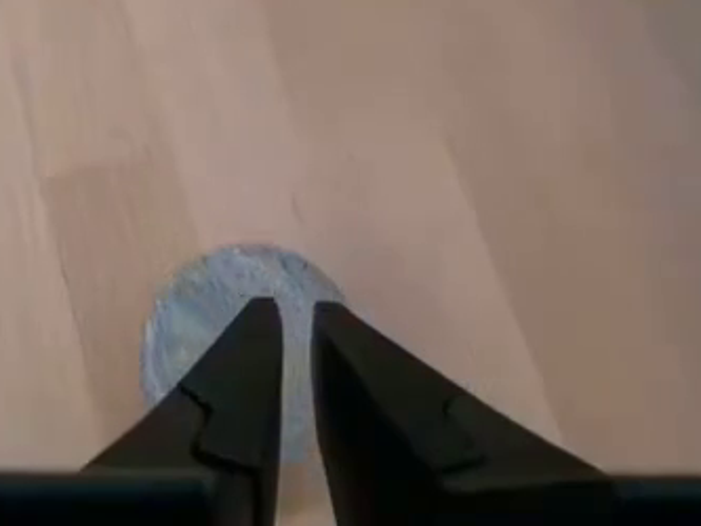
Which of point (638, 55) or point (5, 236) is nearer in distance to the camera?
point (5, 236)

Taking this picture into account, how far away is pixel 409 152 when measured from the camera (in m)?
0.241

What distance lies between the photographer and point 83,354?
0.213 metres

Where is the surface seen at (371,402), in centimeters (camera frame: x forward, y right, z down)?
(7.8, 0.2, 1.5)

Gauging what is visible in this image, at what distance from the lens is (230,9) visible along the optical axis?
0.241 metres

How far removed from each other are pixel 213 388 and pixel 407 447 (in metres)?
0.021

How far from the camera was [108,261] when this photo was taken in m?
0.219

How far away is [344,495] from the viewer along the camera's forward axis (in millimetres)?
92

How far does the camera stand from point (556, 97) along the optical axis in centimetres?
25.2

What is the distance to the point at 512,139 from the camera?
0.811 feet

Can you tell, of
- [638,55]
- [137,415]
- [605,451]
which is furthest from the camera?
[638,55]

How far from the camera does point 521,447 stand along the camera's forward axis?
68 millimetres

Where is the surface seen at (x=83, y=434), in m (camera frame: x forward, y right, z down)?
(0.209, -0.084, 0.054)

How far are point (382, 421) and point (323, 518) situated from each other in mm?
154

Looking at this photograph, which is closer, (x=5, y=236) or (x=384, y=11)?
(x=5, y=236)

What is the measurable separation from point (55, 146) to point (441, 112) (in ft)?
0.444

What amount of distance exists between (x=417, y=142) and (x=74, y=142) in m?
0.119

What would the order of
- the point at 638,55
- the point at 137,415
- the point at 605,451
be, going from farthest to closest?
the point at 638,55 > the point at 605,451 > the point at 137,415

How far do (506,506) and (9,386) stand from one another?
197 millimetres

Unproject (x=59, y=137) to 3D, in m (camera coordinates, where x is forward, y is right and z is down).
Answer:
(0.223, -0.101, -0.043)

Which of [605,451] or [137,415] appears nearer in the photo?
[137,415]

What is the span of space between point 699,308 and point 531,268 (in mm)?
56

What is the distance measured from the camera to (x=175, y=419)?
67 millimetres
